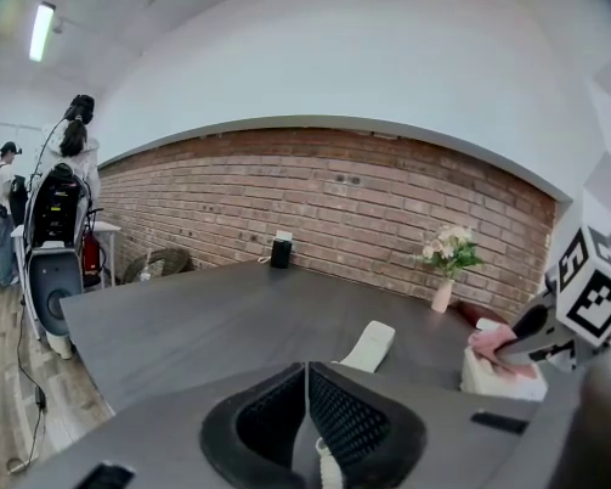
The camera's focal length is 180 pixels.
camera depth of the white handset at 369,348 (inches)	9.9
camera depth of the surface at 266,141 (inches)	37.0
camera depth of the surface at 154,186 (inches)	49.6
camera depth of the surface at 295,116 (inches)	29.4
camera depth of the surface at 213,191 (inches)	41.5
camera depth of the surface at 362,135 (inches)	31.1
